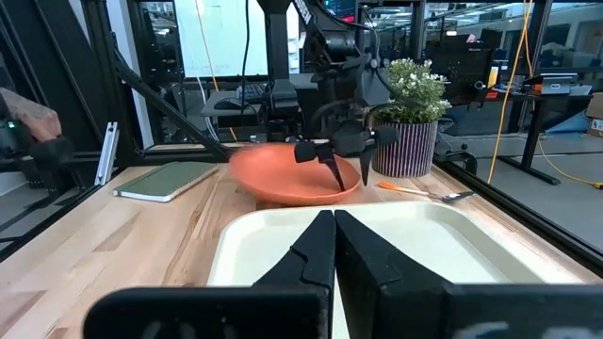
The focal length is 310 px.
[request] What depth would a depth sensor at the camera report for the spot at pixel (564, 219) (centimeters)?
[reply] It's roughly 252 centimetres from the lens.
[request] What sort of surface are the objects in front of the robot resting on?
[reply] A light wooden tabletop
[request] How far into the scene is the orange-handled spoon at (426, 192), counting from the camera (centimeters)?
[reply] Somewhere near 61 centimetres.
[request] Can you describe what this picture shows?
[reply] A robot workstation with a black gripper over a cream tray, while another robot arm holds a blurred orange dish near a potted plant, a green book-like object and an orange-handled utensil.
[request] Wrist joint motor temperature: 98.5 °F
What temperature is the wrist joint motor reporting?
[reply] The wrist joint motor is reporting 98.5 °F.
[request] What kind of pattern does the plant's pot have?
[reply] Vertical stripes or ridges
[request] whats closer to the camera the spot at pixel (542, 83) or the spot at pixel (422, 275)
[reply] Going with the spot at pixel (422, 275).
